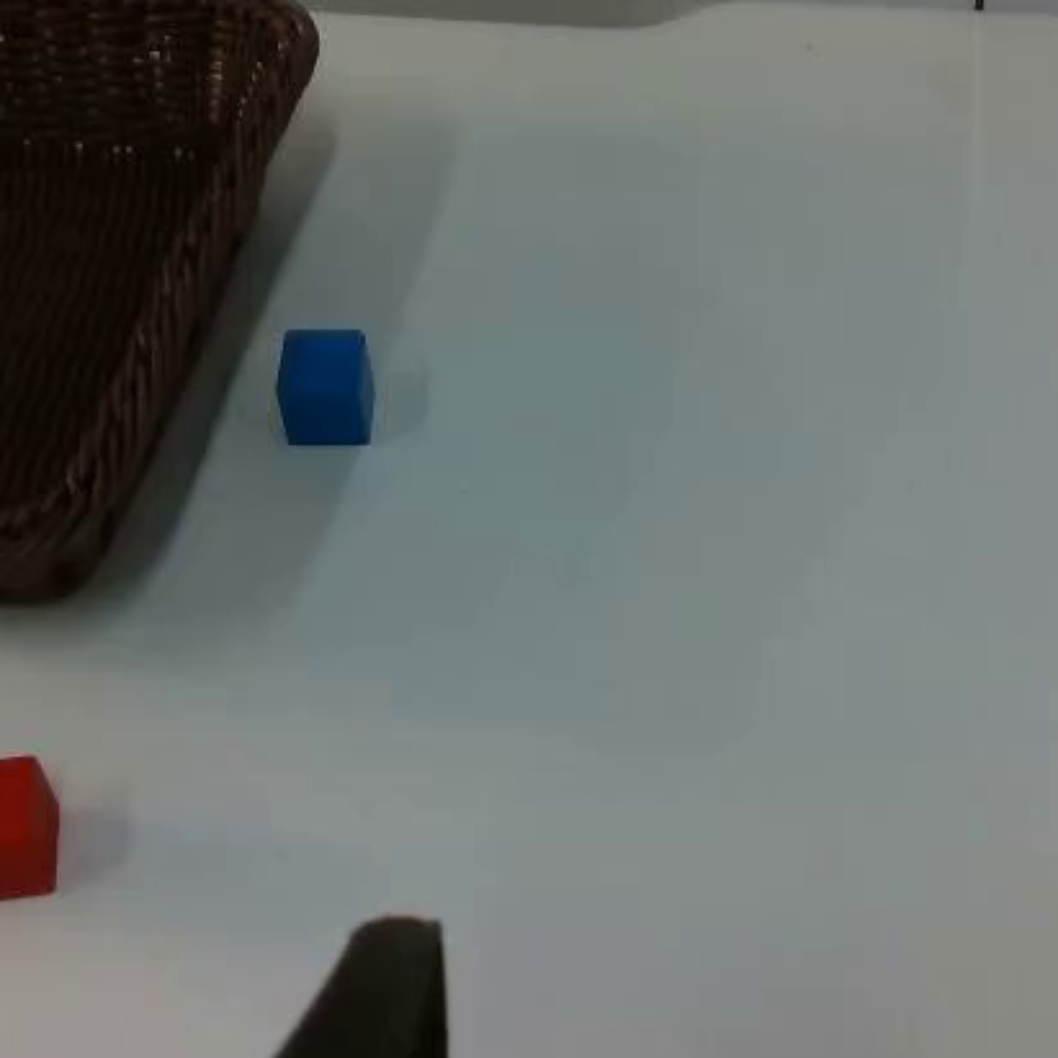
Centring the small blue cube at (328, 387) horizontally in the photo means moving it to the right.
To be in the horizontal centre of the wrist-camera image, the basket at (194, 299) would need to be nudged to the right.
